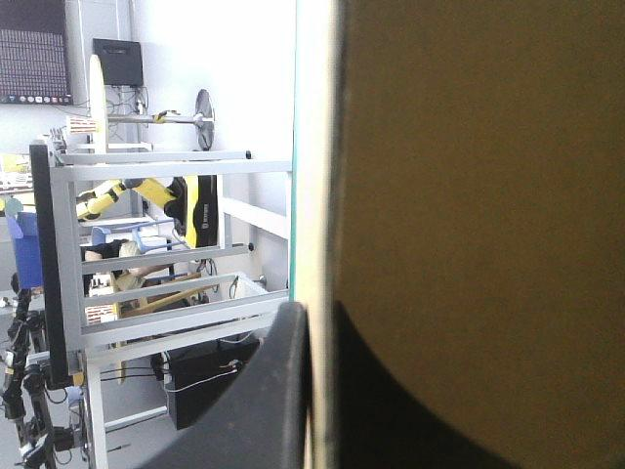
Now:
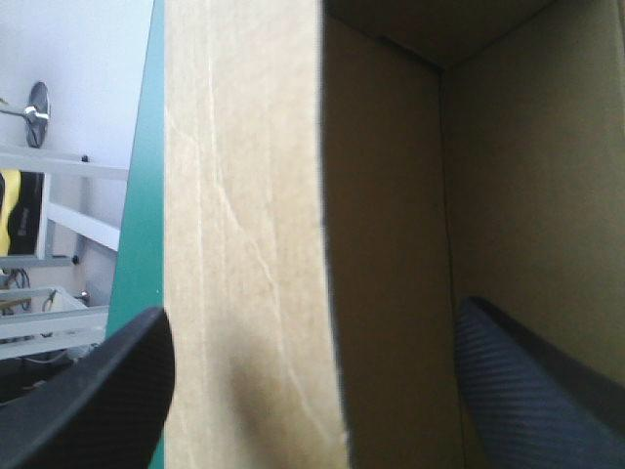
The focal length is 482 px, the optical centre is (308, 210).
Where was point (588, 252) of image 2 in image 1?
out of view
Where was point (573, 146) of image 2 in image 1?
out of view
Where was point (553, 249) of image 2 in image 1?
out of view
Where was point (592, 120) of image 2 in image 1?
out of view
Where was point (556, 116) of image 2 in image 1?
out of view
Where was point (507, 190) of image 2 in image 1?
out of view
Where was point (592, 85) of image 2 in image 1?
out of view
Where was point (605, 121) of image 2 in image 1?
out of view
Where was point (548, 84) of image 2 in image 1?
out of view
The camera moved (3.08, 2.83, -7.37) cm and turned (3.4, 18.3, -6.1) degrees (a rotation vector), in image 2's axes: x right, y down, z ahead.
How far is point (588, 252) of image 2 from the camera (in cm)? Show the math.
In image 1: out of view, so can't triangulate
Estimated depth ≈ 23.5 cm
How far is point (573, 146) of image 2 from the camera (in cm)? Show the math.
In image 1: out of view, so can't triangulate
Estimated depth ≈ 24.2 cm
